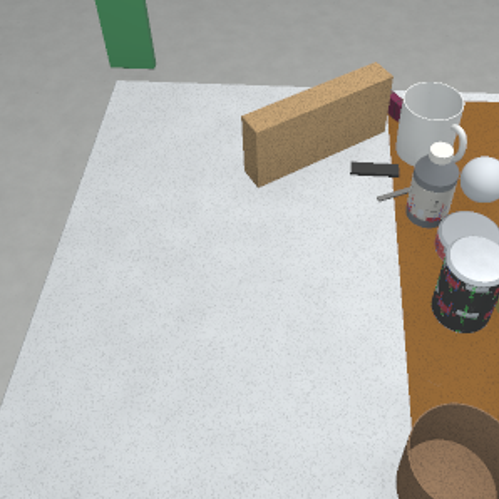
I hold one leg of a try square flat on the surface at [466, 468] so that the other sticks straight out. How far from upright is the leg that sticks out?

0°

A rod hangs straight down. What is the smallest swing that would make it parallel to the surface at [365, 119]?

0°

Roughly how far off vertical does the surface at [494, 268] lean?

89°

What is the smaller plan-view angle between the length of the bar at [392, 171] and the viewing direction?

81°

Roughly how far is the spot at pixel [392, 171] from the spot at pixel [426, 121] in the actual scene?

0.098 m

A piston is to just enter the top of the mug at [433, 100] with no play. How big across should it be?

0.085 m

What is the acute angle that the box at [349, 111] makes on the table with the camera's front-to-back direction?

63°

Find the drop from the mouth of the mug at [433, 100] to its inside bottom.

0.095 m

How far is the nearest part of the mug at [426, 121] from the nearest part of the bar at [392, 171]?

0.016 m

